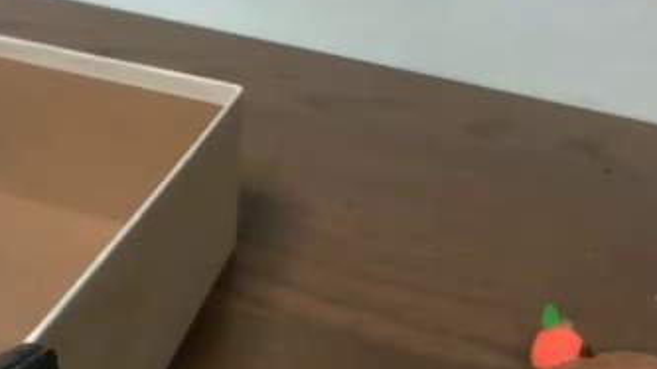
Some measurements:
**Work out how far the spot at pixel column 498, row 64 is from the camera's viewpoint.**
About 0.566 meters from the camera.

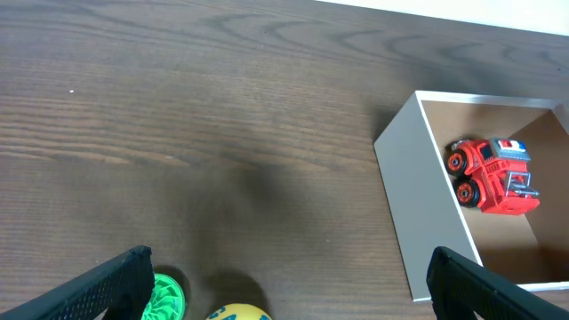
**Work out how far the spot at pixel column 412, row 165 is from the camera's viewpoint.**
About 0.289 meters from the camera.

